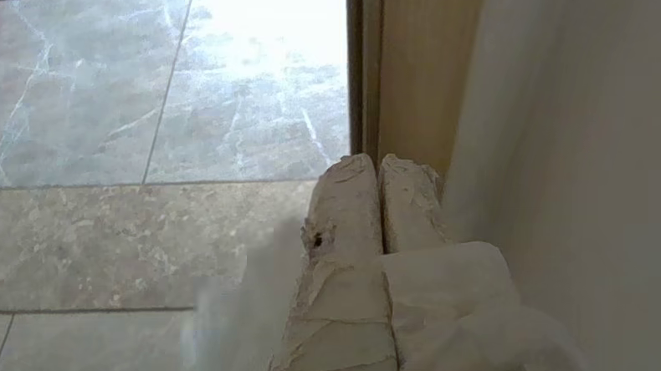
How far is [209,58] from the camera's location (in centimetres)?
117.4

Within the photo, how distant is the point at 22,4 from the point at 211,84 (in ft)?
1.978

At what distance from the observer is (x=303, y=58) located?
45.75 inches

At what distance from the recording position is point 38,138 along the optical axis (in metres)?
1.046

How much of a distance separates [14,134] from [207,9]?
51.2cm

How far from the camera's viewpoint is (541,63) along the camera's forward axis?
45.6 centimetres

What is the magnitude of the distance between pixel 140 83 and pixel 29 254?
16.60 inches

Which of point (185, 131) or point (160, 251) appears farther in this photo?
point (185, 131)

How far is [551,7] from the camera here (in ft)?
1.387

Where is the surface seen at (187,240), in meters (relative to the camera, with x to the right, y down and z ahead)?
(-0.235, 0.091, 0.886)

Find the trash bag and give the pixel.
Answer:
[462,312]

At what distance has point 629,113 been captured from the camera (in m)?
0.329

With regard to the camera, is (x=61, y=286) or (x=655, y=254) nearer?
(x=655, y=254)

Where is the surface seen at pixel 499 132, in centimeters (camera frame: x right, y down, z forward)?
(16.3, -5.1, 52.9)

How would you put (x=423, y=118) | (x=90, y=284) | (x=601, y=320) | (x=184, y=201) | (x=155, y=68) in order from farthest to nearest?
(x=155, y=68) → (x=184, y=201) → (x=90, y=284) → (x=423, y=118) → (x=601, y=320)

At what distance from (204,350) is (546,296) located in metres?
0.495

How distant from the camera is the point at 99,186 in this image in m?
0.965

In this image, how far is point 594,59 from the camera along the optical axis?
370 millimetres
